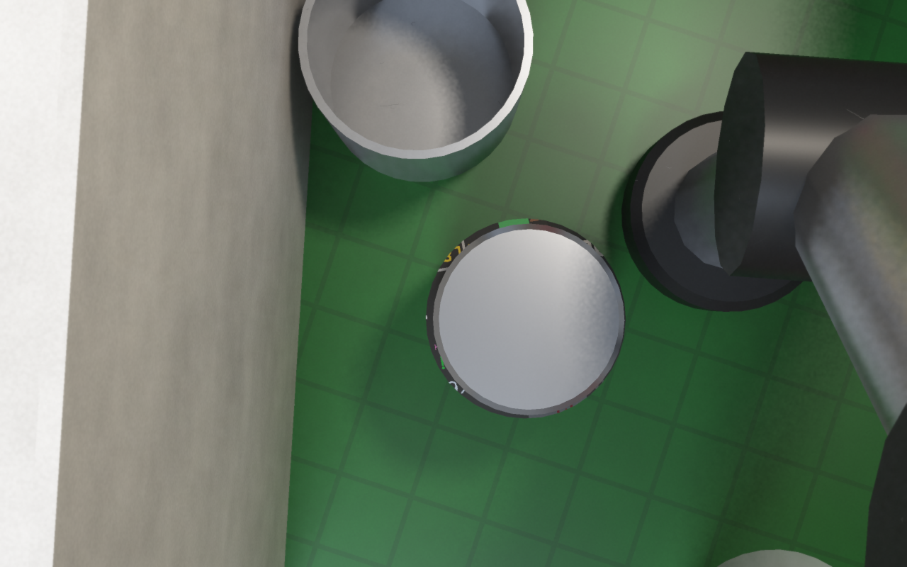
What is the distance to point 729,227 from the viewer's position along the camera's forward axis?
35.6cm

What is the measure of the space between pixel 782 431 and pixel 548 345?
0.15 m

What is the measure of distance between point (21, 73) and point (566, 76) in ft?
1.16

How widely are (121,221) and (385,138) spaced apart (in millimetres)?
300

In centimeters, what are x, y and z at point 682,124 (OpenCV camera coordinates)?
(9.0, -6.2, 51.4)

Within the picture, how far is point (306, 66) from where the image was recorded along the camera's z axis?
454mm

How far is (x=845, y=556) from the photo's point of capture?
1.782 feet

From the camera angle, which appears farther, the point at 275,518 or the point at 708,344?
the point at 708,344

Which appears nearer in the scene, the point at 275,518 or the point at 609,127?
the point at 275,518

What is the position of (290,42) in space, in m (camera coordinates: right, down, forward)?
(-0.058, -0.086, 0.467)

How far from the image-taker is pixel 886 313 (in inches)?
10.07

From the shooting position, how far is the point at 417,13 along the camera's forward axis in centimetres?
54.1

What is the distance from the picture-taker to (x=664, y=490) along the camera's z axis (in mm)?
544

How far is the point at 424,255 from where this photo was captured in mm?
544

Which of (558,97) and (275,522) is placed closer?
(275,522)

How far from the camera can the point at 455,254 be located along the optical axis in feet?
1.50

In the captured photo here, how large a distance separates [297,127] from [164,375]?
22.2 centimetres
